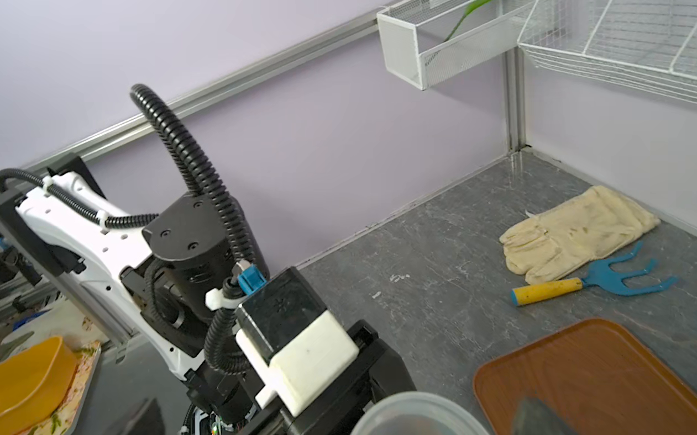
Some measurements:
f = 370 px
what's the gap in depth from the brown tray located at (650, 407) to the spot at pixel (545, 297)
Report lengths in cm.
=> 14.0 cm
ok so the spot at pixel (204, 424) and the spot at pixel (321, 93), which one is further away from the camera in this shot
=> The spot at pixel (321, 93)
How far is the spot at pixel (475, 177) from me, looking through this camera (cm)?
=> 87.7 cm
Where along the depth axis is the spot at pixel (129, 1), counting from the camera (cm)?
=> 56.3 cm
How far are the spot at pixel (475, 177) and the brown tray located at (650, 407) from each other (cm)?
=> 52.0 cm
